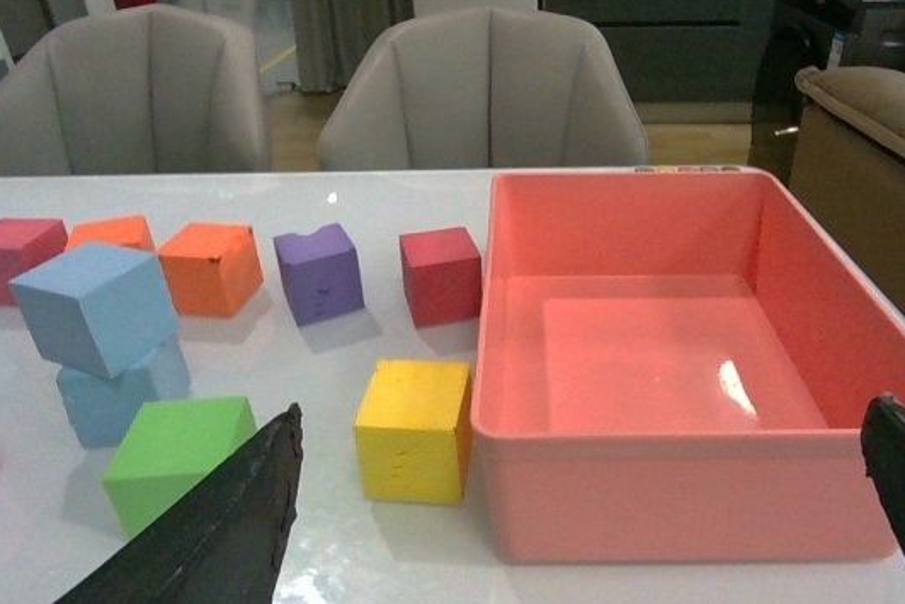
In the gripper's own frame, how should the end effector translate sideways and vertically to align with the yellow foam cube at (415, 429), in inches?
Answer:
left by 2.2in, down by 7.8in
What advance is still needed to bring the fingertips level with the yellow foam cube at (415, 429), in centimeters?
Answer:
20.8cm
